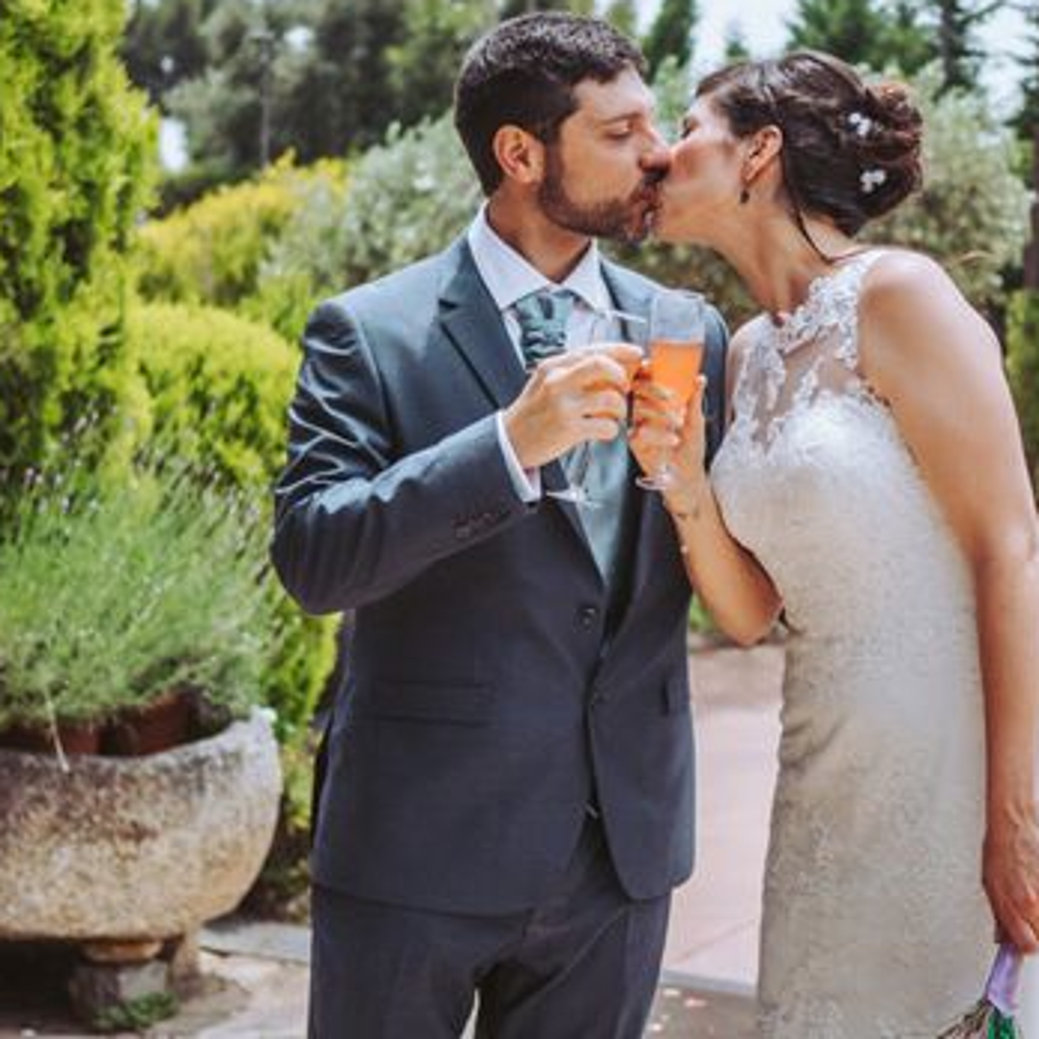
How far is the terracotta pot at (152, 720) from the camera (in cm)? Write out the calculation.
Opposite edges: (102, 745), (193, 710)
Actual size ≈ 25.6 cm
Size in pixels = √((193 − 102)² + (745 − 710)²) = 97 px
Focal length ≈ 1880 px
Depth = focal length × actual size ÷ size in pixels = 1880 × 25.6 ÷ 97 = 496.2 cm
